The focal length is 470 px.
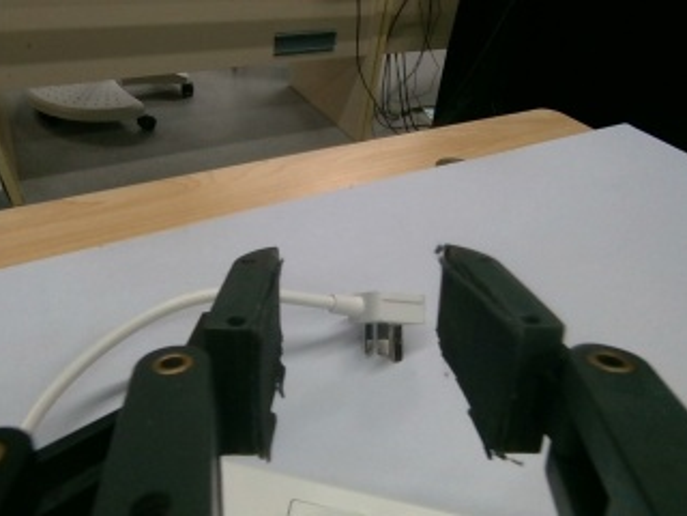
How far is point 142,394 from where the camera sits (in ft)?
0.203

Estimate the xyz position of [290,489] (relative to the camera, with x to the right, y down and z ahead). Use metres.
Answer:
(-0.021, 0.091, 0.181)

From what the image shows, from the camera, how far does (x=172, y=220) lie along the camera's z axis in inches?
14.31

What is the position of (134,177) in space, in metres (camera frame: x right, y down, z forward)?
(-0.659, -0.253, 1.421)

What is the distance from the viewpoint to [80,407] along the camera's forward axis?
218 millimetres

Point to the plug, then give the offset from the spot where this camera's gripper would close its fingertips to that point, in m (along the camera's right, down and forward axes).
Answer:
[387, 317], offset (0.021, 0.024, 0.134)

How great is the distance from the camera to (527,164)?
0.466 meters

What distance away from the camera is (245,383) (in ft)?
0.247

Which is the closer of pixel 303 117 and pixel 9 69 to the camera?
pixel 9 69

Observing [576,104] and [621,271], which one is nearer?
[621,271]

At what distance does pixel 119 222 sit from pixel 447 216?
0.261 m

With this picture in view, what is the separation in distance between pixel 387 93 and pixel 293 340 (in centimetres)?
155.7

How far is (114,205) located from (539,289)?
0.331m

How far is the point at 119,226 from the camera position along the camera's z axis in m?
0.349

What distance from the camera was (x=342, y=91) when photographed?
1746mm

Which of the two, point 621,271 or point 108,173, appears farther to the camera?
point 108,173

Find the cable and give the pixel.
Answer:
[123,332]

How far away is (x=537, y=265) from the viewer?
1.147ft

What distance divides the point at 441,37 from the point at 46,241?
159.1 centimetres
